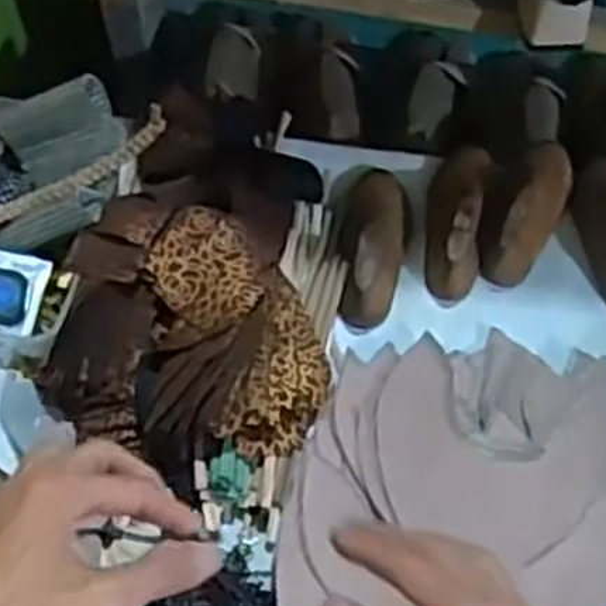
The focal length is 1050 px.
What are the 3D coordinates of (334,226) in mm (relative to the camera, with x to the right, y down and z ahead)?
(25, -59, 810)

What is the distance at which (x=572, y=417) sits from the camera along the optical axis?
0.714m

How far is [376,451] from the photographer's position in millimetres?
709

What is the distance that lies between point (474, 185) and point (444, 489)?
24.4 cm

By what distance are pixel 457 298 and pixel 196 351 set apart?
22.1 centimetres

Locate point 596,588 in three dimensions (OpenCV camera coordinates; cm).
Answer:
(18.7, 18.1, 66.5)

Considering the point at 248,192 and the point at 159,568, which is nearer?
the point at 159,568

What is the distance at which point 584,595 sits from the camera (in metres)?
0.665

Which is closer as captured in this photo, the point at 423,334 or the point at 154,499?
the point at 154,499

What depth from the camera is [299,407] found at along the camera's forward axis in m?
0.705

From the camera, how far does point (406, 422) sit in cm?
71.2

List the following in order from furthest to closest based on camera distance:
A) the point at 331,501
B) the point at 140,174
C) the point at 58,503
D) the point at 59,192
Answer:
1. the point at 140,174
2. the point at 59,192
3. the point at 331,501
4. the point at 58,503

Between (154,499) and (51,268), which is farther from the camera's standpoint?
(51,268)

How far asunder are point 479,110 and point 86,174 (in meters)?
0.386

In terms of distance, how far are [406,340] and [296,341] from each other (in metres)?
0.096

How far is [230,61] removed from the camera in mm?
956

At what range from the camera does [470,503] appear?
67.6cm

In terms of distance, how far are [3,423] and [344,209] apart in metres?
0.302

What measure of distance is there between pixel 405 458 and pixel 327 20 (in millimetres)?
563

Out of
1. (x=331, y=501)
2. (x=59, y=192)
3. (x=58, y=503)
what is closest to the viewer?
(x=58, y=503)

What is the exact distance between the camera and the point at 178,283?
725 millimetres

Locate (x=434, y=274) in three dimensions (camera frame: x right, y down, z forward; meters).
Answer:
(0.100, -0.022, 0.797)

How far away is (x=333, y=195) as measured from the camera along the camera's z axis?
82.2 cm
